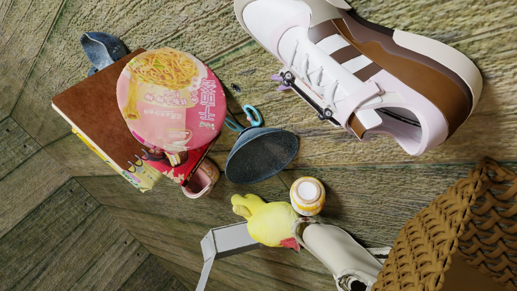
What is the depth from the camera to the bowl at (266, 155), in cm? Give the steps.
Opposite edges: (228, 155), (296, 155)
Physical size across the line of sight ≈ 11.6 cm
Size in the image = 296 - 228 = 68 px
Focal length ≈ 370 px
Depth = focal length × physical size / size in the image = 370 × 11.6 / 68 = 63.1 cm
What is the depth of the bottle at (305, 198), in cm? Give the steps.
Opposite edges: (307, 176), (307, 216)
Physical size across the line of sight ≈ 7.4 cm
Size in the image = 216 - 176 = 40 px
Depth = focal length × physical size / size in the image = 370 × 7.4 / 40 = 68.5 cm
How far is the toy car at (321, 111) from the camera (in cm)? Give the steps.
Opposite edges: (279, 72), (338, 126)
Physical size across the line of sight ≈ 10.8 cm
Size in the image = √((338 - 279)² + (126 - 72)²) = 80 px
Depth = focal length × physical size / size in the image = 370 × 10.8 / 80 = 50.0 cm
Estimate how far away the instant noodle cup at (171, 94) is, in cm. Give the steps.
Opposite edges: (116, 99), (225, 99)
Physical size across the line of sight ≈ 18.4 cm
Size in the image = 225 - 116 = 109 px
Depth = focal length × physical size / size in the image = 370 × 18.4 / 109 = 62.5 cm
